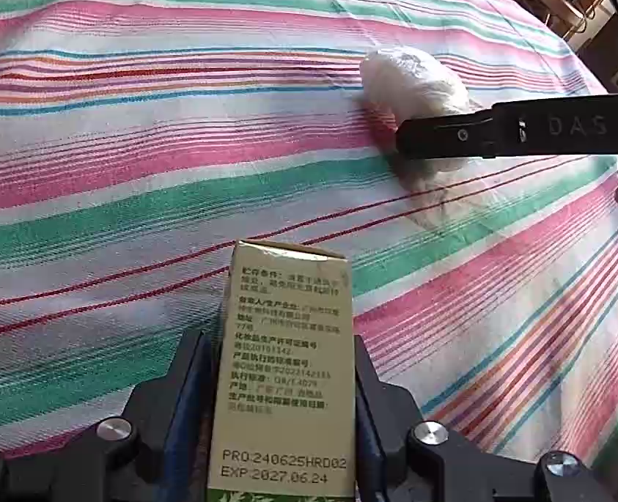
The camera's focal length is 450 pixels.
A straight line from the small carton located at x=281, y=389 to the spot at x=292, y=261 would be 3.3cm long.
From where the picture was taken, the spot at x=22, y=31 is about 15.0cm away.
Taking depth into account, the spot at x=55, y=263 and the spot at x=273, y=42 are 16.7cm apart.
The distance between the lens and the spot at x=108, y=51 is 16.9cm.
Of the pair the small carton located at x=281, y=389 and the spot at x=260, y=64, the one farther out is the spot at x=260, y=64.
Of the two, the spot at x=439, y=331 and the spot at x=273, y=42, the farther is the spot at x=273, y=42.
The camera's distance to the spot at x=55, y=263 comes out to 11.6cm.
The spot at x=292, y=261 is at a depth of 11.1cm.
